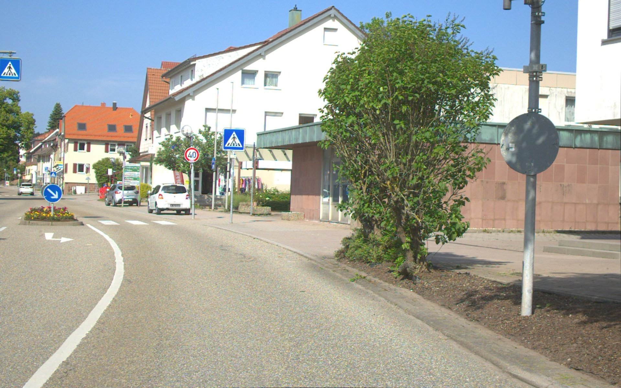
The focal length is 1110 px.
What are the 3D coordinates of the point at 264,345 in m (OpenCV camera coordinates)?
(-0.40, 1.38, 9.92)

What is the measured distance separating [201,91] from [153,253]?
46.6m

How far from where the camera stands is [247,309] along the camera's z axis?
41.6 feet

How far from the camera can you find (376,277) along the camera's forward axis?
1658 centimetres

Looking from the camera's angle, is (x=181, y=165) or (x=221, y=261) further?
(x=181, y=165)

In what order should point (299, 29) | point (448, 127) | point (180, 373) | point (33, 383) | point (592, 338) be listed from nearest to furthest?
point (33, 383), point (180, 373), point (592, 338), point (448, 127), point (299, 29)

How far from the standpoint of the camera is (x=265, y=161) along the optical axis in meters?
58.8

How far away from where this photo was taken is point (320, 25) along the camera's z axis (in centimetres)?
6978

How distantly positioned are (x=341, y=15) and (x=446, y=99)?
54935 mm

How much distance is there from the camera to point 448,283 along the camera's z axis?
573 inches

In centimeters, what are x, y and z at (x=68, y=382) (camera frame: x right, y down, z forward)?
(-174, 140, 806)

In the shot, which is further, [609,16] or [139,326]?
[609,16]

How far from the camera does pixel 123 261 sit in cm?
1982

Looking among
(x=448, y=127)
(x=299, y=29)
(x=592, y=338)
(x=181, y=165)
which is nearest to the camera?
(x=592, y=338)

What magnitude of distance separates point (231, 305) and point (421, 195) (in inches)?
152

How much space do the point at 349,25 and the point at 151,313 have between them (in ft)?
196

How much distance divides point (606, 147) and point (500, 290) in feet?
78.8

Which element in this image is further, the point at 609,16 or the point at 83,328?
the point at 609,16

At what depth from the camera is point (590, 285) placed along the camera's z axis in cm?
1361

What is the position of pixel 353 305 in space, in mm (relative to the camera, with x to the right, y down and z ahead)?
(541, 1377, 13334)

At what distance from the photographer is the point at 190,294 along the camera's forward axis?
46.7 ft

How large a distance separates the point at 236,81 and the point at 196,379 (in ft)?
199

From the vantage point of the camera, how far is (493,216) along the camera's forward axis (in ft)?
114
